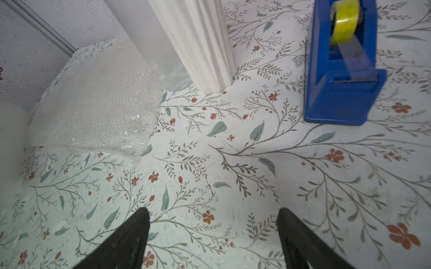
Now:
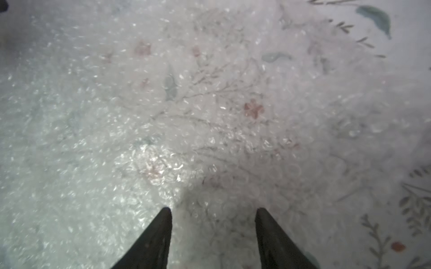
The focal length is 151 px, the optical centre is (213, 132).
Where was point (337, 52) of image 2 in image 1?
[251, 183]
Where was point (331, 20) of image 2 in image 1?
[247, 165]
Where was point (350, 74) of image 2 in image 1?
[258, 197]
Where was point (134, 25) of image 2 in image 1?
[151, 162]
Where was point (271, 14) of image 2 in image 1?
[218, 160]
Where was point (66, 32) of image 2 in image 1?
[116, 164]
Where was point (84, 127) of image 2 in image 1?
[114, 225]
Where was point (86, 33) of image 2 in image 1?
[126, 165]
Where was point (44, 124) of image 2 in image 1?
[91, 223]
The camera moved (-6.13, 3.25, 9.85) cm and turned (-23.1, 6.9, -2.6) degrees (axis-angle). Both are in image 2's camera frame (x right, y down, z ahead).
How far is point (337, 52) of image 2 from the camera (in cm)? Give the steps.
Match in image 1: (251, 183)
Lens distortion: small, but non-square pixels can throw off triangulation
Depth by eye ≈ 10.2 cm
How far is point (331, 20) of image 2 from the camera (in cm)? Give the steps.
Match in image 1: (247, 165)
Lens distortion: small, but non-square pixels can throw off triangulation
Depth by eye ≈ 10.4 cm
